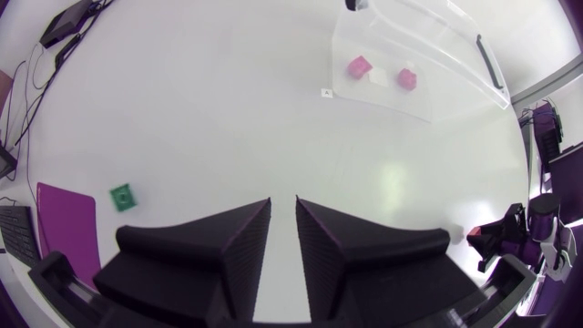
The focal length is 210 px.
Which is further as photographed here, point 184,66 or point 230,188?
point 184,66

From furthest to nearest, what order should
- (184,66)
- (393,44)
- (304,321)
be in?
(184,66), (304,321), (393,44)

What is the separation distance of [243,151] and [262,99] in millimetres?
82

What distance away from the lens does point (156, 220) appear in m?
0.235

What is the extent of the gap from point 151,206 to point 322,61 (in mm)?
351

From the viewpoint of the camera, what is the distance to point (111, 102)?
0.263 metres

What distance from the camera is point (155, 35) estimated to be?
30.3cm

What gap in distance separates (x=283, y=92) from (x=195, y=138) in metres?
0.145

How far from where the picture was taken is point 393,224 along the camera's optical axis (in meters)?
0.274

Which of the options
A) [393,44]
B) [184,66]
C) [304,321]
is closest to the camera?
[393,44]

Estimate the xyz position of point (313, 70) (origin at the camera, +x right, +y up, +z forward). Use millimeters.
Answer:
(50, 127, 318)

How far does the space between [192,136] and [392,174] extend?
305mm

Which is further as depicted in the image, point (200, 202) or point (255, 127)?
point (255, 127)

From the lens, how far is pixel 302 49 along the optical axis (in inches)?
12.83

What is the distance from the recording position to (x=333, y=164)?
284mm

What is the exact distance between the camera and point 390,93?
327 millimetres

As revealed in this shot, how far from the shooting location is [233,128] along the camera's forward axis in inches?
10.98

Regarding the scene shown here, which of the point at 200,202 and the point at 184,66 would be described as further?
the point at 184,66

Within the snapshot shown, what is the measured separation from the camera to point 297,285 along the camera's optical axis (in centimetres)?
23.8

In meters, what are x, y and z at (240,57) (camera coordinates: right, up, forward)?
(-0.068, 0.147, 0.308)

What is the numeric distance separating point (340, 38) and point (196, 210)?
0.376 metres

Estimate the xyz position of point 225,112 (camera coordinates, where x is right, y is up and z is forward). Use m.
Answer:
(-0.082, 0.051, 0.283)

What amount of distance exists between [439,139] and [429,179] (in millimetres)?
91
